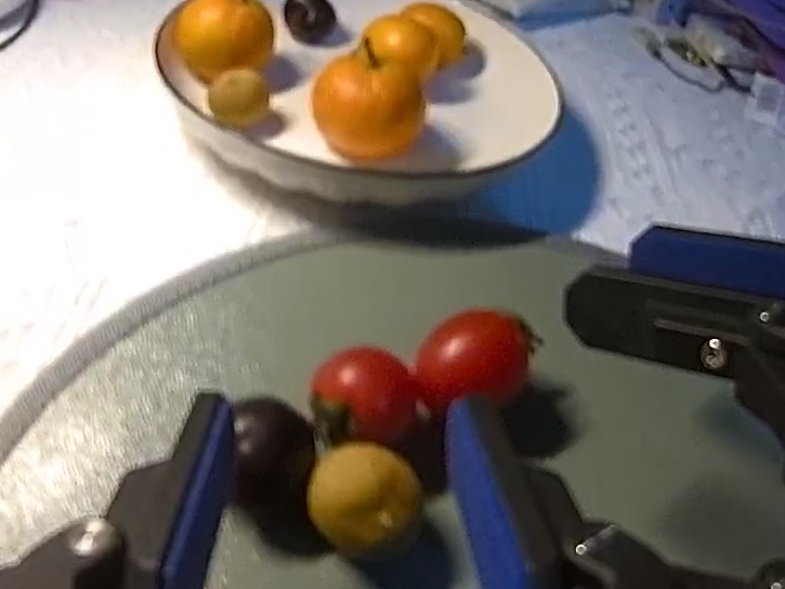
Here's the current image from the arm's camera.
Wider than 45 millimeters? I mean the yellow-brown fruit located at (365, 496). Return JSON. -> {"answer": false}
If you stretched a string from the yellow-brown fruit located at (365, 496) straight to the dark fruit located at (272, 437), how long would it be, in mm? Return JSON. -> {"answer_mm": 25}
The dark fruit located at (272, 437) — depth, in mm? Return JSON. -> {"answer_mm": 146}
